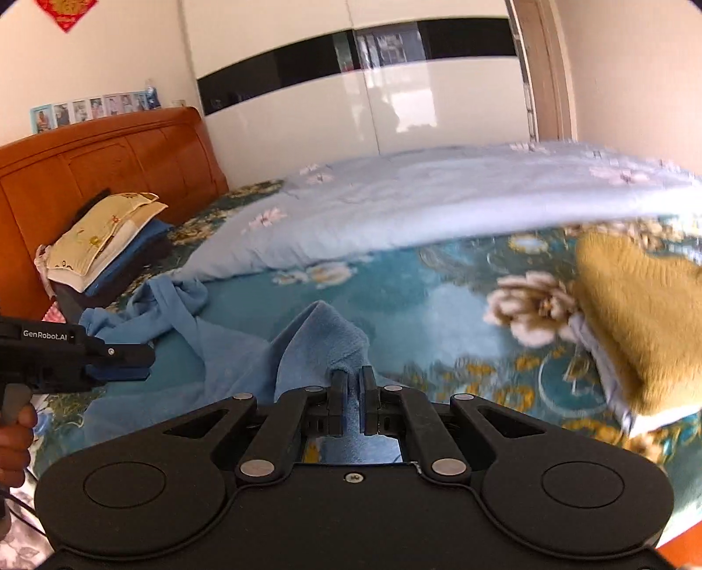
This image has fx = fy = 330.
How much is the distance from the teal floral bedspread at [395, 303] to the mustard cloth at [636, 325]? about 31.4 centimetres
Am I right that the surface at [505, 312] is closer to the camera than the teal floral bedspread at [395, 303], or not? yes
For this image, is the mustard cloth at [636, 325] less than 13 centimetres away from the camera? no
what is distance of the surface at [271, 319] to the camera about 49.3 centimetres
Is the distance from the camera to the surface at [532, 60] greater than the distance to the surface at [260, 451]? yes
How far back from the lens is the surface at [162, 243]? about 95.5 centimetres
